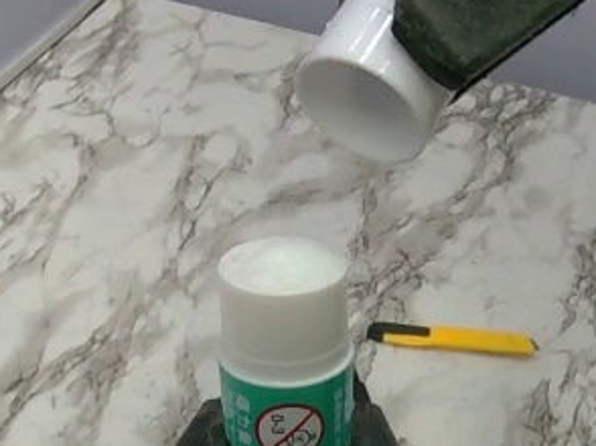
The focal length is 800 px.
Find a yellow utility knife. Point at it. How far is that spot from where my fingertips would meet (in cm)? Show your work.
Where the fingertips would meet: pixel (299, 422), depth ≈ 14.9 cm
Yellow utility knife: pixel (434, 337), depth ≈ 50.2 cm
Ahead = object depth − fingertip depth = 50.2 − 14.9 = 35.3 cm
Right of the fingertips ≈ 6.9 cm
Down from the fingertips ≈ -0.9 cm
Total distance = √(ahead² + right² + down²) = √(35.3² + 6.9² + (-0.9)²) = 36.0 cm
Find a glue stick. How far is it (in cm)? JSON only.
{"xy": [284, 347], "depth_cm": 10.4}
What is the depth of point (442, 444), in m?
0.46
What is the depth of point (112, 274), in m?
0.54
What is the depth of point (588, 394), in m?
0.48
